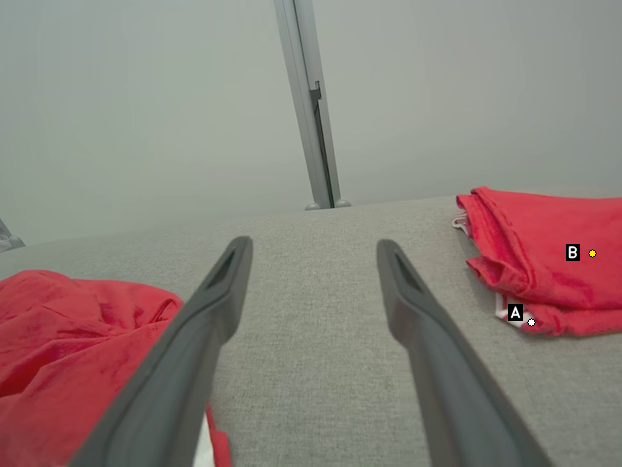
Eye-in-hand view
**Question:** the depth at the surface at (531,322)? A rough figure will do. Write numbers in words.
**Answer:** twenty centimetres

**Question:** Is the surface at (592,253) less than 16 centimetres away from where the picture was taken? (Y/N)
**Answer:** N

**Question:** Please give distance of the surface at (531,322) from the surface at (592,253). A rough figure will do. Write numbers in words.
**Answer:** eight centimetres

